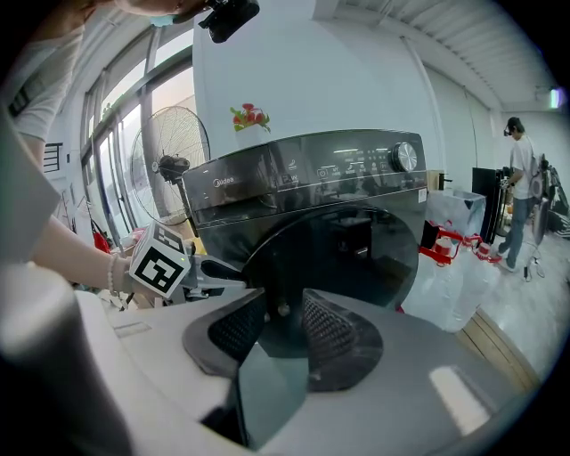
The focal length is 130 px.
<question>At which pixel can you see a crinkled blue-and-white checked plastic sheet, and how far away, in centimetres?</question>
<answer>No crinkled blue-and-white checked plastic sheet in view, so I can't say.</answer>
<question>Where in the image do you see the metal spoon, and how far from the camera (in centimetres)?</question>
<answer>The camera can't see the metal spoon from here.</answer>
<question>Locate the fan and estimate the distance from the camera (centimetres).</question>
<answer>(169,160), 65.2 centimeters</answer>
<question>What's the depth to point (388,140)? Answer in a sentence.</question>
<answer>Measured from the camera, point (388,140) is 20.8 centimeters away.</answer>
